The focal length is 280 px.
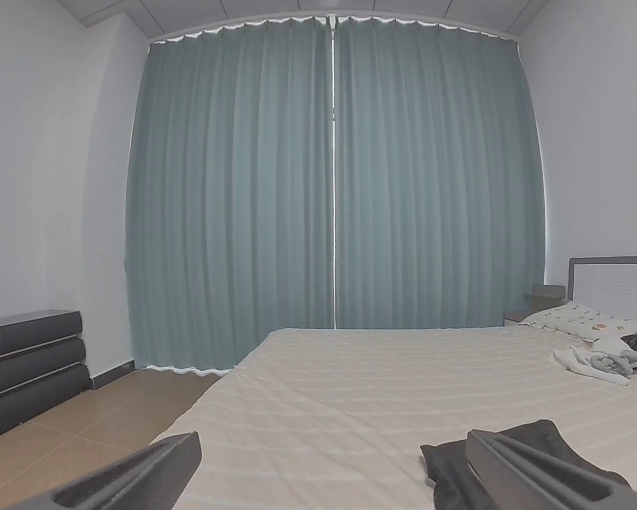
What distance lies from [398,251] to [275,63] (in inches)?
69.13

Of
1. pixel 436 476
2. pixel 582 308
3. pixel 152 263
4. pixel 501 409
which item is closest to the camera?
pixel 436 476

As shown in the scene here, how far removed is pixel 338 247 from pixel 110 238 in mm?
1699

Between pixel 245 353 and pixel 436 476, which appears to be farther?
pixel 245 353

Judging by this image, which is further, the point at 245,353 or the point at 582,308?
the point at 245,353

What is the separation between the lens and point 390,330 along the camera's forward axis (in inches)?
61.41

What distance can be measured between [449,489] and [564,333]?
1.448 meters

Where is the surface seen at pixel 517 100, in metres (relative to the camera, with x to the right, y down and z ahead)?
(1.636, -1.366, 1.942)

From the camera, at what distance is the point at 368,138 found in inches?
78.71

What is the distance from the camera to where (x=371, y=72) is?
2.032 meters

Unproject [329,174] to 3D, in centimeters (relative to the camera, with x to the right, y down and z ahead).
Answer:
(7.7, -56.9, 199.8)

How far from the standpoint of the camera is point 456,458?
13.97 inches

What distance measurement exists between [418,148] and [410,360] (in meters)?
1.593

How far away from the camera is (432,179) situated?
1960 mm

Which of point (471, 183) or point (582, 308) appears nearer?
point (582, 308)

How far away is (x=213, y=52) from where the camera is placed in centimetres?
210.4

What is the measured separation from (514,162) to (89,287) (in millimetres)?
3260

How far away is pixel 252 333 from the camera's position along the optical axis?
198.1 centimetres

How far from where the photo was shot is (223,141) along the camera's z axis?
2057 mm

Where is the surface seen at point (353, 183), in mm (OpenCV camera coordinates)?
(245, -511, 1988)

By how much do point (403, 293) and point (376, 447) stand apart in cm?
156.1

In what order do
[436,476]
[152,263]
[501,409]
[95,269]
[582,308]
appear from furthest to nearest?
[152,263] > [95,269] > [582,308] > [501,409] > [436,476]

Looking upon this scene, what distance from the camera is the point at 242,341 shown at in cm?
198.3
